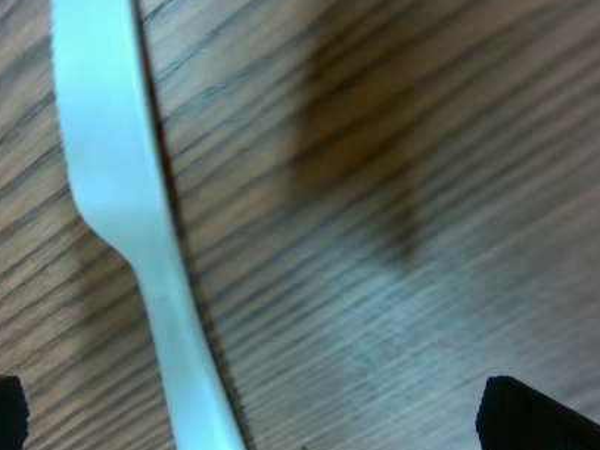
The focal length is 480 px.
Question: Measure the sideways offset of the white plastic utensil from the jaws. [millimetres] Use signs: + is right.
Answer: -31

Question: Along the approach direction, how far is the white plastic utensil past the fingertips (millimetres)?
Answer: 34

